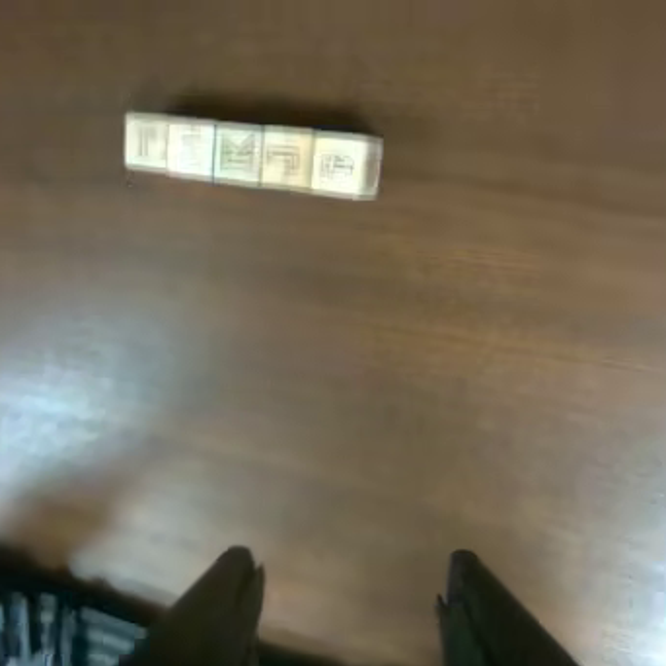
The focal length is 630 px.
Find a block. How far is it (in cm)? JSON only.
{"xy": [285, 143], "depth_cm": 34.2}
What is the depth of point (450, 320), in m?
0.362
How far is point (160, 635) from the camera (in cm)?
6.6
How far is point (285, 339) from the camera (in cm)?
40.1
